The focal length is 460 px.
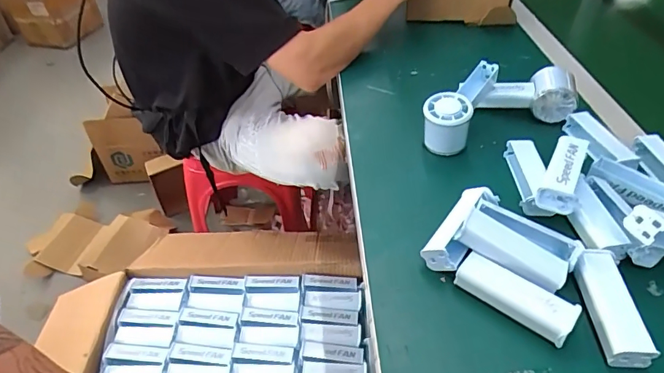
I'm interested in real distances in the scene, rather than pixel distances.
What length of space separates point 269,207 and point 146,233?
392 mm

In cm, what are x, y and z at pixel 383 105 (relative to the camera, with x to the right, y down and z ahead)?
(7.8, -12.1, 68.6)

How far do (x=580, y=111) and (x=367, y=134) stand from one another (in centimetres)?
27.8

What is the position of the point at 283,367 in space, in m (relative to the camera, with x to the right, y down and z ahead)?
(-0.078, 0.292, 0.733)

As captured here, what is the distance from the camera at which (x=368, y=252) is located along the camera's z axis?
1.559ft

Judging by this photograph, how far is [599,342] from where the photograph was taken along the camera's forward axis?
37.8cm

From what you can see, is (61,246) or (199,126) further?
(61,246)

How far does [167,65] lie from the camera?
822mm

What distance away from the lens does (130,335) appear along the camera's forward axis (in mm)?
782

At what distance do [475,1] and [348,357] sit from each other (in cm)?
65.8

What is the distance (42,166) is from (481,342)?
6.422 feet

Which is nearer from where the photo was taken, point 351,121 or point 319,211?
point 351,121

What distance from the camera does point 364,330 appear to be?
2.553ft

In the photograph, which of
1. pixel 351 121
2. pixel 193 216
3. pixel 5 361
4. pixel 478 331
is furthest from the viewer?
pixel 193 216

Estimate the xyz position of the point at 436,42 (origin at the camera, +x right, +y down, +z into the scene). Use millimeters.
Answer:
(187, -258, 814)

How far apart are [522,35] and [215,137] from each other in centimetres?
61.4

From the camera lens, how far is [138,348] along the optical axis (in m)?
0.758

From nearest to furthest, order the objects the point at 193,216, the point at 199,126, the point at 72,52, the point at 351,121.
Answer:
1. the point at 351,121
2. the point at 199,126
3. the point at 193,216
4. the point at 72,52

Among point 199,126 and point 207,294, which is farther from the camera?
point 199,126

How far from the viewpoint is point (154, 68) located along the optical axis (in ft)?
2.732

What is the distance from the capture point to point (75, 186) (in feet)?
5.509

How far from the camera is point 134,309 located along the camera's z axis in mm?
822

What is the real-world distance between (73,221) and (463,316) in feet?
4.745
